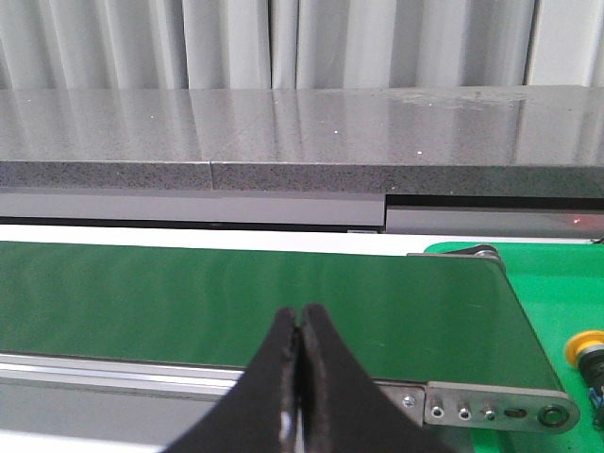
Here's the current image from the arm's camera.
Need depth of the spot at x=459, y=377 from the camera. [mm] 273 mm.
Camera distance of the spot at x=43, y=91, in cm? 119.1 cm.
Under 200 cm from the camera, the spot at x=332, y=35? Yes.
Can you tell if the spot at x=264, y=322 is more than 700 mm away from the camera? No.
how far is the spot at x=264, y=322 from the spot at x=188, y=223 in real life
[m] 0.348 m.
